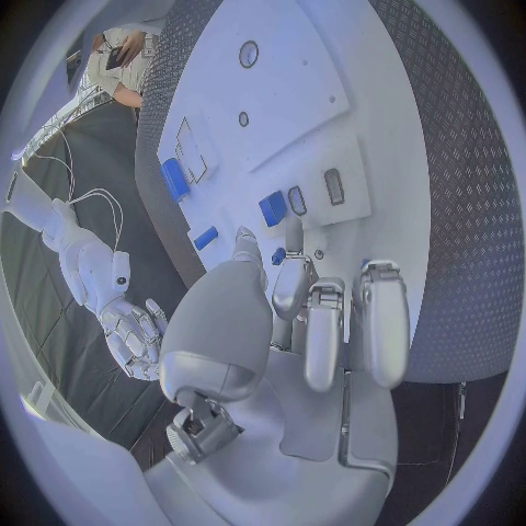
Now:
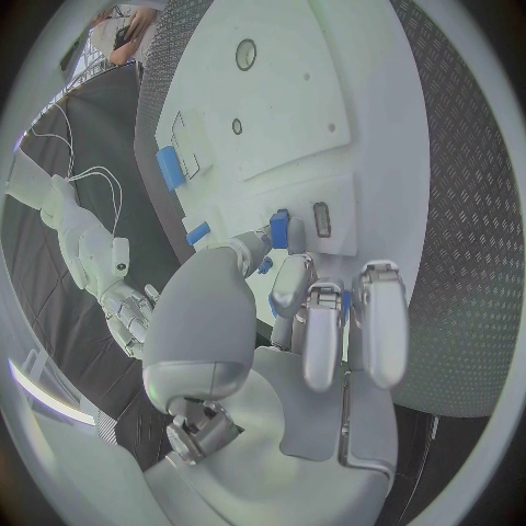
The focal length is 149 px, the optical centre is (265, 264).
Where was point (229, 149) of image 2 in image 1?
[236, 143]
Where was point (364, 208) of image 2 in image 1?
[371, 167]
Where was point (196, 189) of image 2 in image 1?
[202, 194]
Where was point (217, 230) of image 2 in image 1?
[225, 232]
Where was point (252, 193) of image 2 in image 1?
[261, 181]
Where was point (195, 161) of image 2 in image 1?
[202, 162]
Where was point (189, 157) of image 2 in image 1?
[194, 159]
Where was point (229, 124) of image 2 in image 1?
[236, 118]
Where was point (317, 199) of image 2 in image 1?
[327, 167]
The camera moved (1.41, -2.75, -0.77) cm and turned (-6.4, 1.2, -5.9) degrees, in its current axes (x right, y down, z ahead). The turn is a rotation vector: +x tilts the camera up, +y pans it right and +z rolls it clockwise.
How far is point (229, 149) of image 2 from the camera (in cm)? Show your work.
In image 1: (236, 143)
Lens distortion: too large to triangulate
Depth by eye ≈ 13.2 cm
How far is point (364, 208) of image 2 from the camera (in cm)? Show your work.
In image 1: (371, 167)
Lens distortion: too large to triangulate
Depth by eye ≈ 8.9 cm
